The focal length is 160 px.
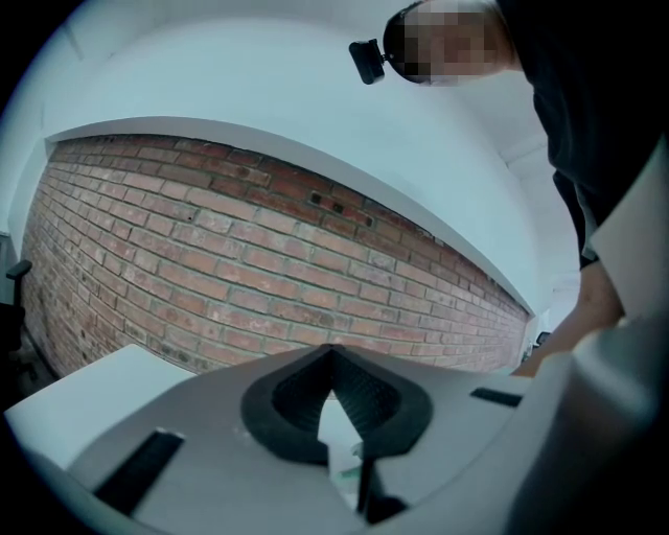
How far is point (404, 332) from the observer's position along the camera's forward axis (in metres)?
0.55

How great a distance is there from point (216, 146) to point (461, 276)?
118.4 centimetres

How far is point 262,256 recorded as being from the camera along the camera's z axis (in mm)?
421

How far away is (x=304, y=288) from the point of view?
1.479 ft

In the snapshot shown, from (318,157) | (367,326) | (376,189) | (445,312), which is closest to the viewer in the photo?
(318,157)

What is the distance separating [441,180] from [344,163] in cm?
39.6

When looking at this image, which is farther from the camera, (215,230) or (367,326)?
(367,326)

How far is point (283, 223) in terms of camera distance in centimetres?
44.2

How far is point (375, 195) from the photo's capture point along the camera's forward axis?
0.46m

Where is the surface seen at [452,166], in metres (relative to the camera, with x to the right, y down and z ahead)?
(0.517, -0.441, 0.516)

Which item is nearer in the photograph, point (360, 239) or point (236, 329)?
point (236, 329)

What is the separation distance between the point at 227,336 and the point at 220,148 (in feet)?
1.96

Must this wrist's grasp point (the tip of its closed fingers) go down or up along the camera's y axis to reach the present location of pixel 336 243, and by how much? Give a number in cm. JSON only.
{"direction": "up", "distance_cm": 12.9}

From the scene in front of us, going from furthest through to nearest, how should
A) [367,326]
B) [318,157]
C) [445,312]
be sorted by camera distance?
[445,312], [367,326], [318,157]

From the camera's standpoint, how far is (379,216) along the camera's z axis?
0.54m

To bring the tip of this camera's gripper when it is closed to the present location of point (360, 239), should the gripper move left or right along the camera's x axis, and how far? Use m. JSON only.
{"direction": "right", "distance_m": 0.083}

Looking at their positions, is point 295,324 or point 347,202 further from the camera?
point 347,202

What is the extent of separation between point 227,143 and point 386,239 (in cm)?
60.9

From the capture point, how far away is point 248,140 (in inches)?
13.04

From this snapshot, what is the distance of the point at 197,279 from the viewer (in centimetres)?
36.1

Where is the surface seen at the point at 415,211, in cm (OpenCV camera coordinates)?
(27.1, -18.6, 46.5)

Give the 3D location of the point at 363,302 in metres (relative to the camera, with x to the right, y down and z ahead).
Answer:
(0.100, 0.112, 0.504)

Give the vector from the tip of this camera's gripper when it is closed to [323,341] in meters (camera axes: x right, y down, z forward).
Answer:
(-0.036, 0.171, 0.348)

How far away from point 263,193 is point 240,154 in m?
0.18

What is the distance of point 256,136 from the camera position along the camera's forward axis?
0.31 metres

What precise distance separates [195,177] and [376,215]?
62.1cm

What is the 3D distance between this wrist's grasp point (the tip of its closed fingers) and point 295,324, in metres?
0.36
